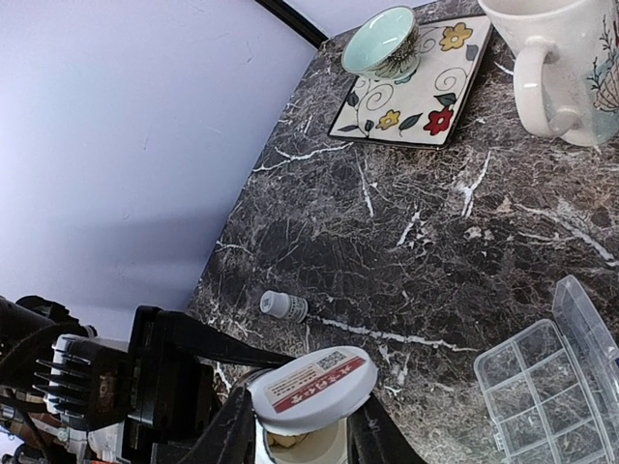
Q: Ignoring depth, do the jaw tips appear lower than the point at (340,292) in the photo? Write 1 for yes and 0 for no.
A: 1.
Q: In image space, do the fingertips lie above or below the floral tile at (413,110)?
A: The fingertips appear below the floral tile at (413,110) in the camera image.
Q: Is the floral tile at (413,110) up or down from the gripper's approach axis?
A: In the tool frame, the vertical direction toward the floral tile at (413,110) is up.
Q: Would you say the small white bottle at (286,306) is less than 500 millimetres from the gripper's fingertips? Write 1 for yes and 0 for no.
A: 1
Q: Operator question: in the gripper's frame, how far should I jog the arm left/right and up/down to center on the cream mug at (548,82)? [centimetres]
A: To line the gripper up with the cream mug at (548,82) in its own frame, it should move 16.2 centimetres to the right and 10.7 centimetres up.
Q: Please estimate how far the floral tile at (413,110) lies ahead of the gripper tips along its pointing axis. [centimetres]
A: Something like 32.1 centimetres.
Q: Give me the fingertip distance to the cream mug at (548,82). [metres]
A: About 0.231 metres.
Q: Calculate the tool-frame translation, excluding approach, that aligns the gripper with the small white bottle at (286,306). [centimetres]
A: Move the gripper 1.6 centimetres to the left and 13.9 centimetres down.
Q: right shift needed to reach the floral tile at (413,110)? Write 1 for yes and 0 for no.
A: 1
